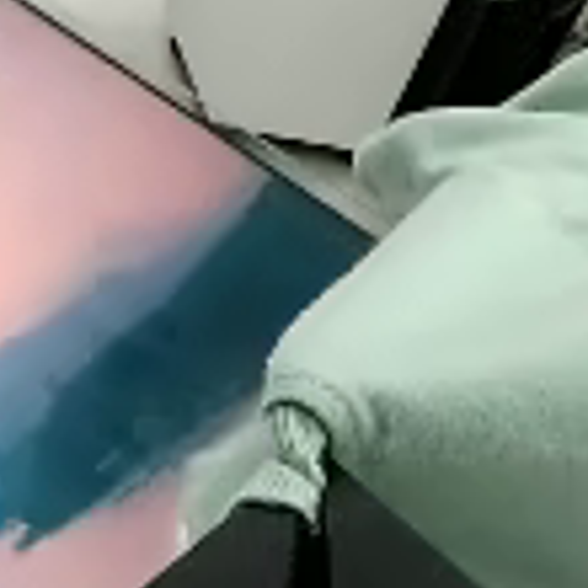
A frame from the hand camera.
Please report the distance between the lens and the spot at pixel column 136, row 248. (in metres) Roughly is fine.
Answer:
1.14
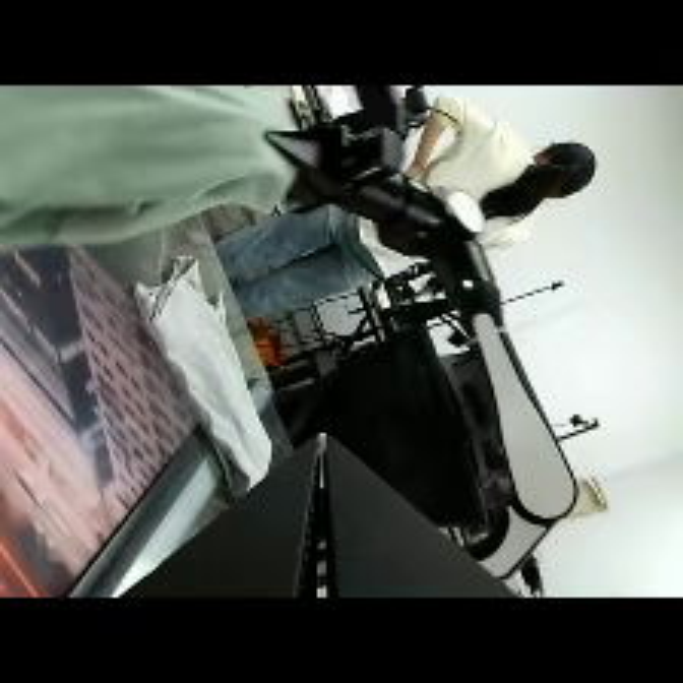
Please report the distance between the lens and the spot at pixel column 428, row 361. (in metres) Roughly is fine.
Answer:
1.80
